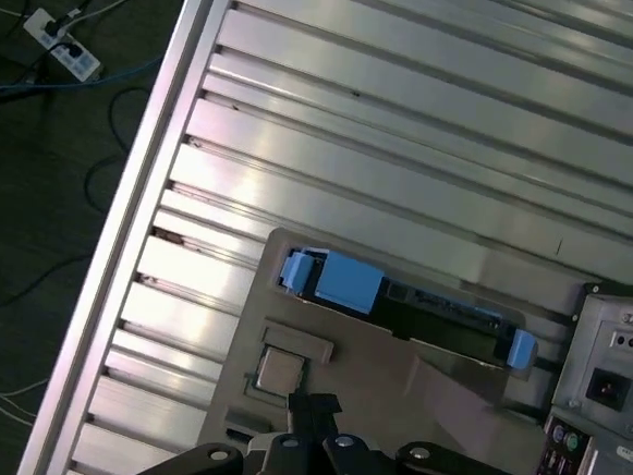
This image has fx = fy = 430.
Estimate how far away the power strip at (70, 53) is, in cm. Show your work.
Actual size ≈ 24.2 cm
Endpoints: (30, 16), (96, 78)
Apparent size = √((96 - 30)² + (78 - 16)²) = 91 px
Depth = focal length × actual size / apparent size = 430 × 24.2 / 91 = 114.4 cm
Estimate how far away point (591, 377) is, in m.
0.330
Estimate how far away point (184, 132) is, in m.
0.358
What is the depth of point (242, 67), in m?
0.359
